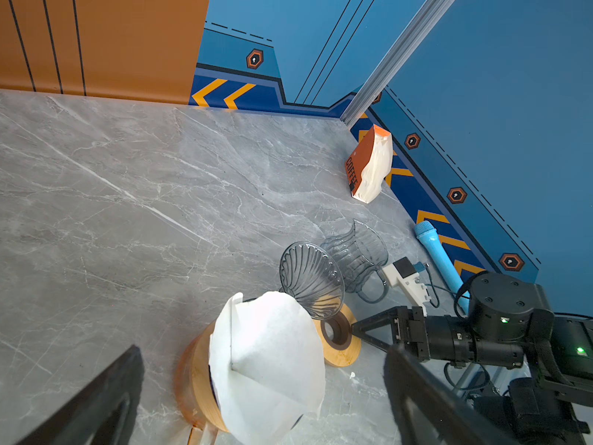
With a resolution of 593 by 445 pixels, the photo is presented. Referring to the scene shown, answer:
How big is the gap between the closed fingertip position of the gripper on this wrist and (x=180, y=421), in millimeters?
270

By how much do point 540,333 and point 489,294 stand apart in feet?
0.185

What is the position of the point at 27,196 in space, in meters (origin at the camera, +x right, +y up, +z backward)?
(-0.358, 0.032, -0.289)

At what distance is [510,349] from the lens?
351 mm

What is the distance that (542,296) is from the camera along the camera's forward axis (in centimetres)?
32.9

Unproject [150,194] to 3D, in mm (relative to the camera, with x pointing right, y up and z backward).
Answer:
(-242, 43, -385)

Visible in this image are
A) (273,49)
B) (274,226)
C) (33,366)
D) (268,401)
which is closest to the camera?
(268,401)

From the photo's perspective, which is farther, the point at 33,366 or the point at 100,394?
the point at 33,366

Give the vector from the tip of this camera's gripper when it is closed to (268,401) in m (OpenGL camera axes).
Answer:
(-0.011, -0.088, -0.113)

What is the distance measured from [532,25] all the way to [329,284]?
0.716 meters

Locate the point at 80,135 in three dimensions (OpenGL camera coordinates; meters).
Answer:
(-0.356, 0.134, -0.367)

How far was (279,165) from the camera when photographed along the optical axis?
594 mm

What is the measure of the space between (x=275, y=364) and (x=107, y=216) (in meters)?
0.302

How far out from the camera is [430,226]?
2.361ft

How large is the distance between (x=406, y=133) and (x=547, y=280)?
0.487 meters

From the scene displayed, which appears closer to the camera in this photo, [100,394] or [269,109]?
[100,394]

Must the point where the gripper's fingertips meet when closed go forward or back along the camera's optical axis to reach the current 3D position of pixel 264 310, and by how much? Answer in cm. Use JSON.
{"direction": "forward", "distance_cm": 12.0}

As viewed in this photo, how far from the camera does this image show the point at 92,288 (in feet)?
0.932

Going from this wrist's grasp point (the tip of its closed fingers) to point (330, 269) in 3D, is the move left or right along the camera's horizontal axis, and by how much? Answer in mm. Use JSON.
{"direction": "right", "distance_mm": 63}

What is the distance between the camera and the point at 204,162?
0.479m

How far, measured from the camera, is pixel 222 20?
1.526 ft

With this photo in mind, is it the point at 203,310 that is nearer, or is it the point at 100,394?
the point at 100,394

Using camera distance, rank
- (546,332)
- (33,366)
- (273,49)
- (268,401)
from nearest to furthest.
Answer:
(268,401) → (33,366) → (546,332) → (273,49)

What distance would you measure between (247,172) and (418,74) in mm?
612

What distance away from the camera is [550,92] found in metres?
0.616

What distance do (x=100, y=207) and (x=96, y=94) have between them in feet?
0.859

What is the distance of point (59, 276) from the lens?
0.271 meters
